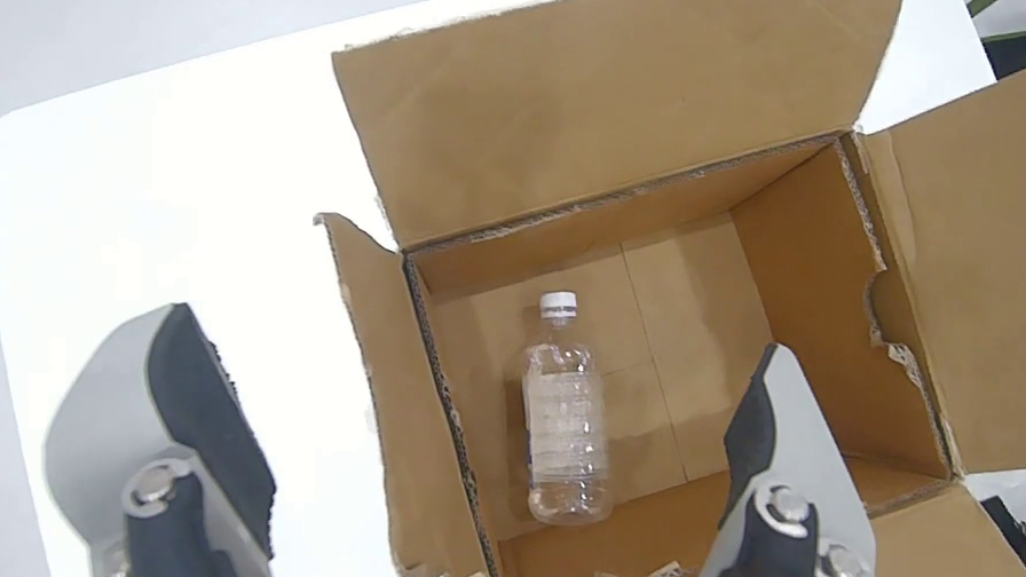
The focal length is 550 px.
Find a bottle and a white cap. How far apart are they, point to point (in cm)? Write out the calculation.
Bottle: at (563, 382), depth ≈ 43.1 cm
White cap: at (553, 303), depth ≈ 44.7 cm
Offset across the image ≈ 6.3 cm
Depth offset = 44.7 − 43.1 = 1.6 cm
Distance = √(offset across the image² + depth offset²) = √(6.3² + 1.6²) = 6.5 cm
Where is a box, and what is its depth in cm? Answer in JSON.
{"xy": [655, 148], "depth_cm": 32.5}
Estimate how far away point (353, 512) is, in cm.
47.1
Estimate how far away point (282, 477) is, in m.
0.47
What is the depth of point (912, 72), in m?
0.53
